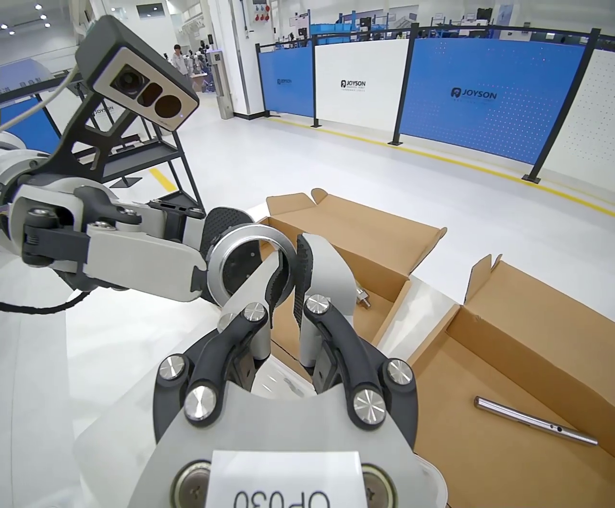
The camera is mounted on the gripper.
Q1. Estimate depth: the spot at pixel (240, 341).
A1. About 0.079m.

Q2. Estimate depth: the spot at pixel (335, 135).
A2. About 3.134m.

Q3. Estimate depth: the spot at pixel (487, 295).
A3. About 0.371m.

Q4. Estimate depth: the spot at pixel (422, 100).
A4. About 2.499m.

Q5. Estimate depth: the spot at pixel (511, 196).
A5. About 1.819m.

